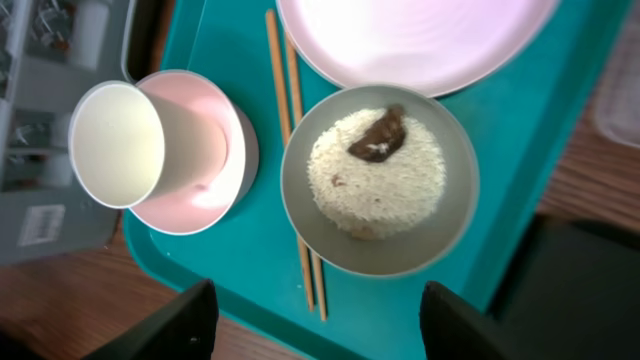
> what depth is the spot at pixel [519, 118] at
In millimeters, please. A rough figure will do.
218 millimetres
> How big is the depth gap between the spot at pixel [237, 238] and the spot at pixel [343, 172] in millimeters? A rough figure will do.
43 millimetres
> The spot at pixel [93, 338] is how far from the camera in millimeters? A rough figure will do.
338 millimetres
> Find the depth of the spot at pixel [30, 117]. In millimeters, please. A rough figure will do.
218 millimetres
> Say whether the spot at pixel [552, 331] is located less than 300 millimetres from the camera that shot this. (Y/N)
Y
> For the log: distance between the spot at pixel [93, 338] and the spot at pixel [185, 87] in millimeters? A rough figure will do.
292 millimetres
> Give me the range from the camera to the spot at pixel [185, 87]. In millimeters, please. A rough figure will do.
236 millimetres
